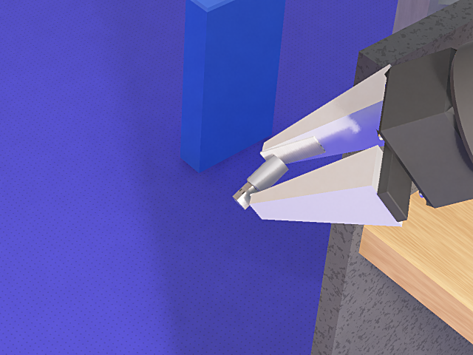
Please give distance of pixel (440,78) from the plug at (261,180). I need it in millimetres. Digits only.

119

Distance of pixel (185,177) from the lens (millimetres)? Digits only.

2040

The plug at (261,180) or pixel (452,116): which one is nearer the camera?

pixel (452,116)

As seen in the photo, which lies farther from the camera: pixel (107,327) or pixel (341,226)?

pixel (107,327)

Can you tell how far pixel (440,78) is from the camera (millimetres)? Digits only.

561

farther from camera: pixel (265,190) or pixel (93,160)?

pixel (93,160)

